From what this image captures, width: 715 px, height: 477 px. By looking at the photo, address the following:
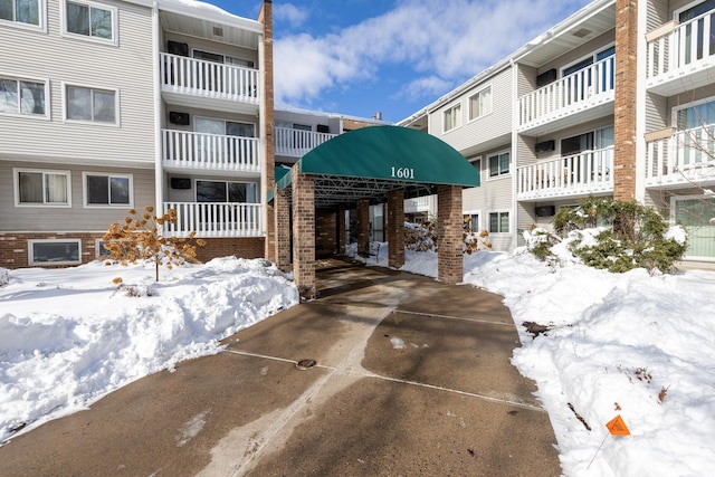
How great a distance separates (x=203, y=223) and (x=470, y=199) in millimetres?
12879

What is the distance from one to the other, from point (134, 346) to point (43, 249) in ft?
35.0

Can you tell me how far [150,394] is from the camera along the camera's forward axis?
3.53 meters

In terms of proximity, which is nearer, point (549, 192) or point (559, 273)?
point (559, 273)

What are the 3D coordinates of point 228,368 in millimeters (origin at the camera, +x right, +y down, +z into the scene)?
(-1701, 1709, 4184)

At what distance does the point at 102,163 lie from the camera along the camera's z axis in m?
11.6

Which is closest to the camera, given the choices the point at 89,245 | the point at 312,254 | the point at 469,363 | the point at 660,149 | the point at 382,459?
the point at 382,459

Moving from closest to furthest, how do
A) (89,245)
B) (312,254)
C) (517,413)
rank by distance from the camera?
1. (517,413)
2. (312,254)
3. (89,245)

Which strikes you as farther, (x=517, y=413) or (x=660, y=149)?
(x=660, y=149)

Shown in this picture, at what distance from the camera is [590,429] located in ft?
8.98

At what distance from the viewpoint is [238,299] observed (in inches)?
239

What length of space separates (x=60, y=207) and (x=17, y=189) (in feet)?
4.53

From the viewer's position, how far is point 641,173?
977cm

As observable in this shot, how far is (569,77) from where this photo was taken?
11.6 metres

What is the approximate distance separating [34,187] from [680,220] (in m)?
20.9

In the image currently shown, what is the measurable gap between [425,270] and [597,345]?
22.5 ft

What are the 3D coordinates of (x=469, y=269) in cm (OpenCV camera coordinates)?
(351, 98, 991)

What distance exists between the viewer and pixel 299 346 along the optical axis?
4812 mm

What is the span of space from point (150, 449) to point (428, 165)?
286 inches

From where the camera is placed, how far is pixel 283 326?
567 centimetres

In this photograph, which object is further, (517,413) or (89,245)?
(89,245)

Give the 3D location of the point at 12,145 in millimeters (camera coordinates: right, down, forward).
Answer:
(-11168, -3005, 10281)

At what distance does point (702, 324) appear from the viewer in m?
4.03
